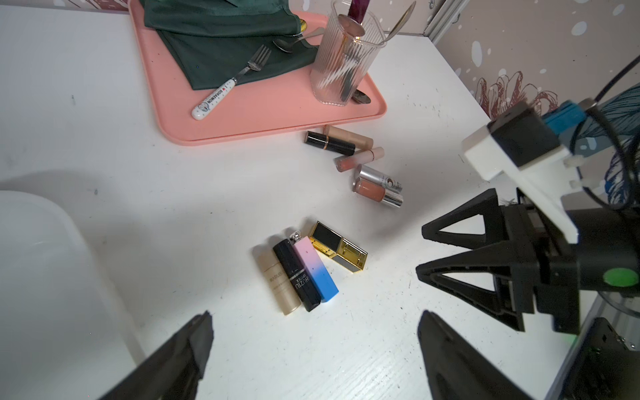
Input: Which of the spot at column 89, row 73 and the spot at column 71, row 289 is at the greater distance from the camera?
Output: spot at column 89, row 73
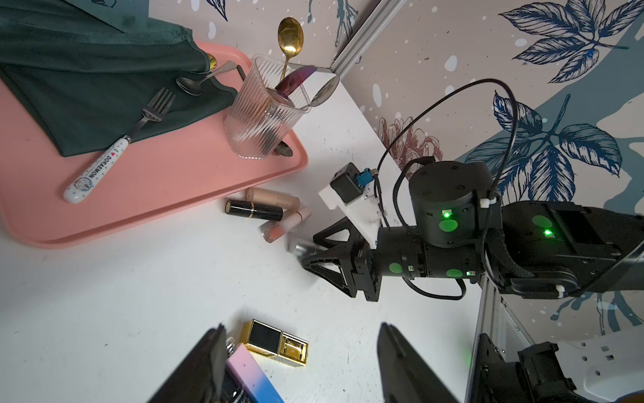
Input: Which of the spot at column 418, row 362 and the spot at column 157, row 289 is at the greater distance from the camera?
Output: spot at column 157, row 289
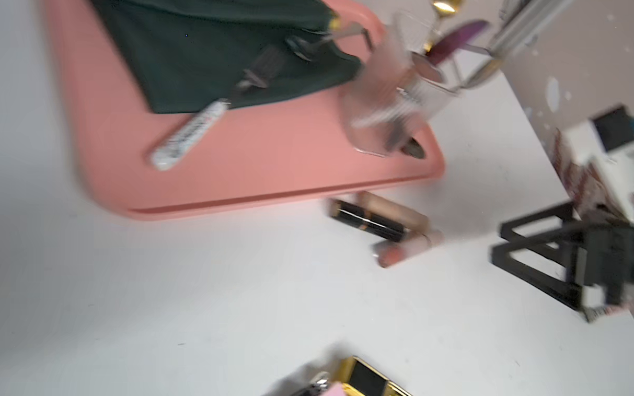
Input: Which of the spot at column 368, row 380 and the spot at column 544, row 111 is at the greater distance from the camera?
Output: spot at column 544, row 111
